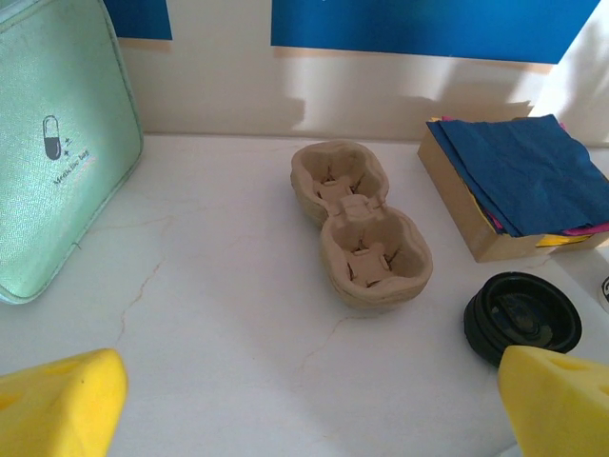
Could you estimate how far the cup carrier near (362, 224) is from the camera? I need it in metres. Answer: 0.403 metres
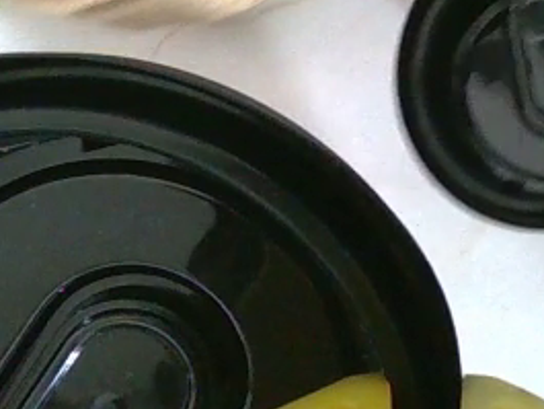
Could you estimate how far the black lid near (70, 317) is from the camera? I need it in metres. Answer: 0.116 metres
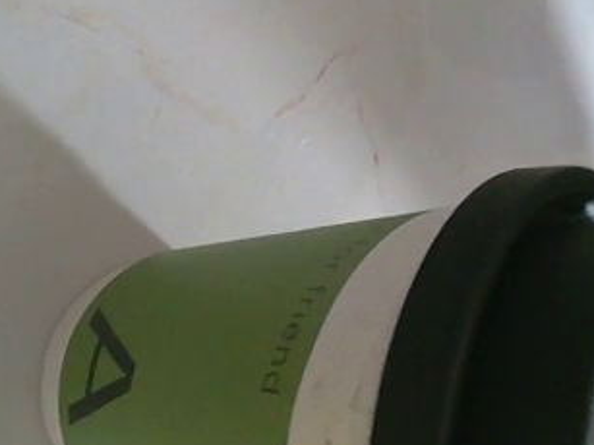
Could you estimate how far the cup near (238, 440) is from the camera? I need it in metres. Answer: 0.106 metres
